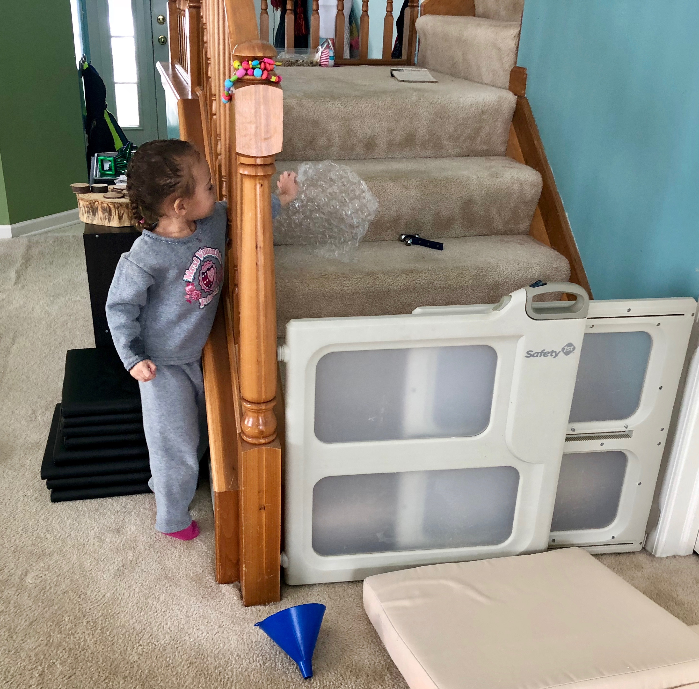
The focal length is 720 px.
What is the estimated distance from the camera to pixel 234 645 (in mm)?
1476

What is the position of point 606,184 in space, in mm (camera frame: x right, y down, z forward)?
(703, -438, 1956)

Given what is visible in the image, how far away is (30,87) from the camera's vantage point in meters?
4.12

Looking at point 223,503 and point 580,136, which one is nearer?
point 223,503

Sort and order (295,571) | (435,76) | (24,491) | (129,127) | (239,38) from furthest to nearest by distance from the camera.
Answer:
(129,127), (435,76), (24,491), (295,571), (239,38)

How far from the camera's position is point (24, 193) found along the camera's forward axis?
4223mm

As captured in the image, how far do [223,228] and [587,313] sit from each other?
84 cm

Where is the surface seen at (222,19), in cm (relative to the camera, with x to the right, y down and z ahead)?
(-28, -70, 155)

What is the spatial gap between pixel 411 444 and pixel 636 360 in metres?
0.56

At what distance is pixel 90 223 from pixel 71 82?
103 inches

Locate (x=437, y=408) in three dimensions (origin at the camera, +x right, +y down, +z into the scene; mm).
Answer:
(192, 140, 1563)

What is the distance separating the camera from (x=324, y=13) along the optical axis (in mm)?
4191

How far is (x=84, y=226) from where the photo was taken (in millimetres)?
2232

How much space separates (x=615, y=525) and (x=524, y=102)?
53.3 inches

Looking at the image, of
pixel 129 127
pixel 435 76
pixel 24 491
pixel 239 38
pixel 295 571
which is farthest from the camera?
pixel 129 127

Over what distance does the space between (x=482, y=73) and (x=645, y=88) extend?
0.91 meters

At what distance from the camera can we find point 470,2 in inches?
119

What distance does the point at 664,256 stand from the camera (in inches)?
68.7

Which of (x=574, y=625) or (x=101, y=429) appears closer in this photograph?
(x=574, y=625)

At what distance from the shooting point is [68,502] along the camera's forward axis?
6.34ft

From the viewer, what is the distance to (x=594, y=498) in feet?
5.85

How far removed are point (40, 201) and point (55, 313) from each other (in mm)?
1540

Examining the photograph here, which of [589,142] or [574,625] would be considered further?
[589,142]
